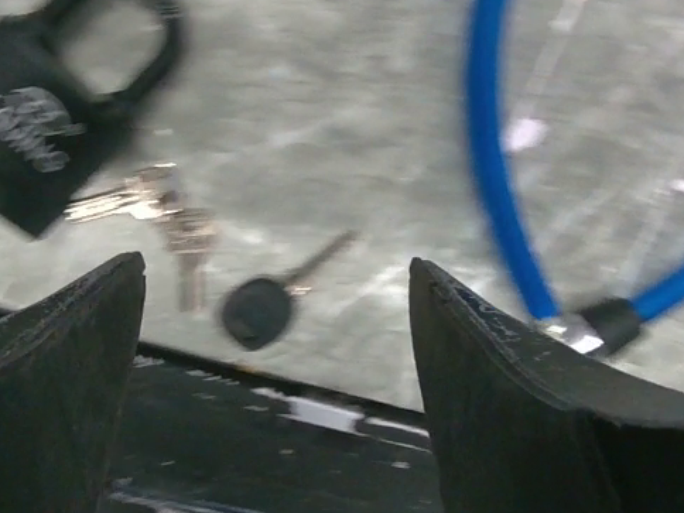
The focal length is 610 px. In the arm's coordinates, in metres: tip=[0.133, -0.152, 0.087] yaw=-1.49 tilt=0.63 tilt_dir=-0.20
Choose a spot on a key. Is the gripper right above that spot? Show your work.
Key: pixel (191, 232)
Going straight down, the gripper lands at: (241, 183)
Offset right in the picture ≈ -0.019 m
Offset up in the picture ≈ -0.019 m
Picture right, in the arm's axes = (cos(yaw), sin(yaw)) = (cos(-1.49), sin(-1.49)) = (0.081, -0.997)
Picture up, in the arm's axes = (-sin(yaw), cos(yaw)) = (0.997, 0.081)
Move = offset right · picture right + offset up · picture up = -0.019 · (0.081, -0.997) + (-0.019) · (0.997, 0.081) = (-0.020, 0.017) m
Target = tip + move = (0.133, -0.152) + (-0.020, 0.017) = (0.113, -0.135) m
Distance to move = √((-0.020)² + 0.017²) = 0.026 m
Lined up (within 0.02 m)? 0.026 ≥ 0.02, so no
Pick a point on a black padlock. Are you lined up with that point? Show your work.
Black padlock: pixel (13, 126)
Going straight down, the gripper lands at: (241, 183)
Offset right in the picture ≈ -0.070 m
Offset up in the picture ≈ 0.027 m
Picture right, in the arm's axes = (cos(yaw), sin(yaw)) = (cos(-1.49), sin(-1.49)) = (0.081, -0.997)
Picture up, in the arm's axes = (-sin(yaw), cos(yaw)) = (0.997, 0.081)
Move = offset right · picture right + offset up · picture up = -0.070 · (0.081, -0.997) + 0.027 · (0.997, 0.081) = (0.021, 0.072) m
Target = tip + move = (0.133, -0.152) + (0.021, 0.072) = (0.154, -0.080) m
Distance to move = √(0.021² + 0.072²) = 0.075 m
Lined up (within 0.02 m)? 0.075 ≥ 0.02, so no
